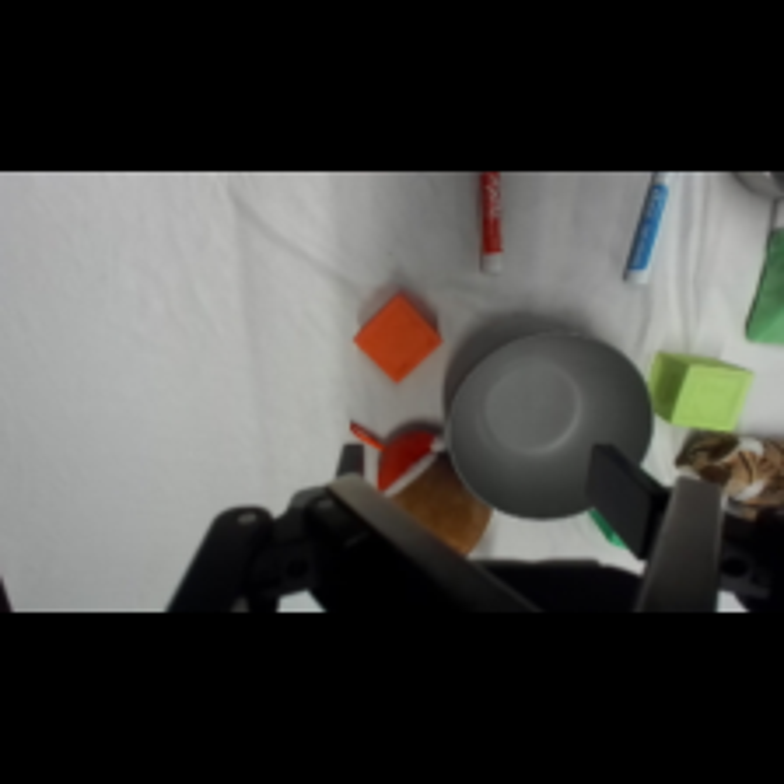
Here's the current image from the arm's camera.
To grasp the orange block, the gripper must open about 2.3 inches.
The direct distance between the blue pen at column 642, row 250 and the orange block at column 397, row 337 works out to 9.1 inches.
